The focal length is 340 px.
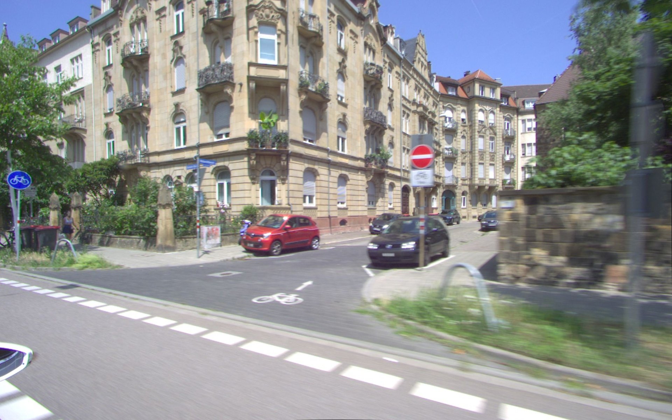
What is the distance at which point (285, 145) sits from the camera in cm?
1914

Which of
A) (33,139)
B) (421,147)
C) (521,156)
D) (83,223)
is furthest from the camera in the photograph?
(521,156)

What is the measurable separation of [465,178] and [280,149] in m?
37.0

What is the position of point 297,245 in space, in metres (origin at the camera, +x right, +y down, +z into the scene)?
(-1.64, 1.18, 14.59)

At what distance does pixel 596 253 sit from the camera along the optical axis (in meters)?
6.29

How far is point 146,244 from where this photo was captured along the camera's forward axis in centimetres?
1432

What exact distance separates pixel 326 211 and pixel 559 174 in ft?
47.1

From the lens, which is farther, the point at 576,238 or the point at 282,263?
the point at 282,263

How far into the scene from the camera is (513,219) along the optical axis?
6.94m

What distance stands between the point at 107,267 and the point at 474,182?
46386mm

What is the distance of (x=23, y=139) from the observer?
13.4 m

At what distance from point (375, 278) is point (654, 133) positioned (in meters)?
6.02

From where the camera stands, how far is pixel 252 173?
63.0 ft

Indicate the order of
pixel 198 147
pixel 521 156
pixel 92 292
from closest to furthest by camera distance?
pixel 92 292 → pixel 198 147 → pixel 521 156

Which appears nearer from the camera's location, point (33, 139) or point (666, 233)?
point (666, 233)

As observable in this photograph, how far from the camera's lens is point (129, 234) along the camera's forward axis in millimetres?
15742

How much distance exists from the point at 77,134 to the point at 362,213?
83.1ft

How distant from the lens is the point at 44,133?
12.3 metres

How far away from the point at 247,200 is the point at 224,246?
393 centimetres

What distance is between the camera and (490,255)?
1215 cm

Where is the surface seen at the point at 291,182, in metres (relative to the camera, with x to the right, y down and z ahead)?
(-2.56, -1.88, 19.74)

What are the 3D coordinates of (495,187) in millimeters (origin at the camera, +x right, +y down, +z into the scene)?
(23112, -4103, 50068)

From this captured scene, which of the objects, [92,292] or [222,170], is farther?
[222,170]
